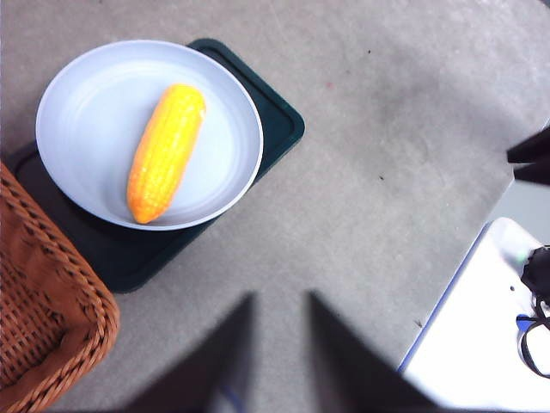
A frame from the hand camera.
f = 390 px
What depth would a depth sensor at the camera report for the point at <231, 45>?
Answer: Around 47.4cm.
What depth would a depth sensor at the camera report for the point at <296, 397>?
Answer: Around 34.3cm.
What depth would a depth sensor at the camera report for the point at <483, 207>?
Answer: Around 48.0cm.
